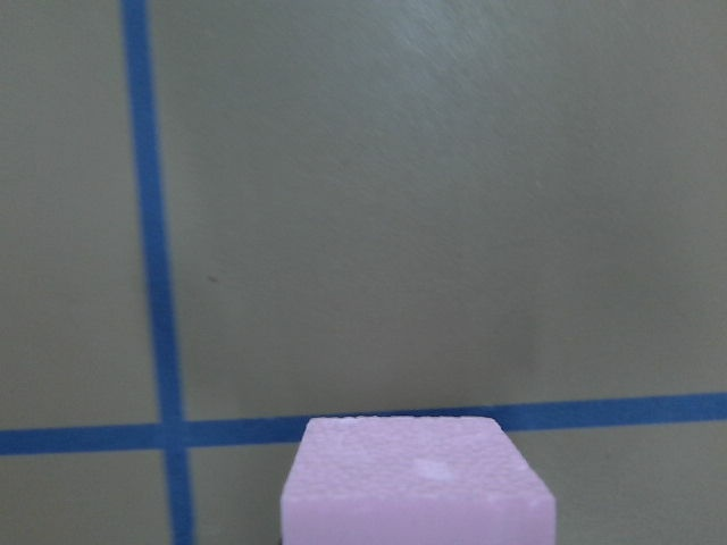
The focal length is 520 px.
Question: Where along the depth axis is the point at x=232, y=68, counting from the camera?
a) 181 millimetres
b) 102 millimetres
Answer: a

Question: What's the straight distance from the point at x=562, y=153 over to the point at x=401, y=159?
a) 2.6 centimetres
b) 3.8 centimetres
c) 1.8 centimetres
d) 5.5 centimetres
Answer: d

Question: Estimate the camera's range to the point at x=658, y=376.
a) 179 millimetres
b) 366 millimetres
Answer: a

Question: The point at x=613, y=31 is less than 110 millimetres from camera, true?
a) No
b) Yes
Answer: a

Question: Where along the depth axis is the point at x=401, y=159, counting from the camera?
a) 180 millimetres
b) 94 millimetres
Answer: a

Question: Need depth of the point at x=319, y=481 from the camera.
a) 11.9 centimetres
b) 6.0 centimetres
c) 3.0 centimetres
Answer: a

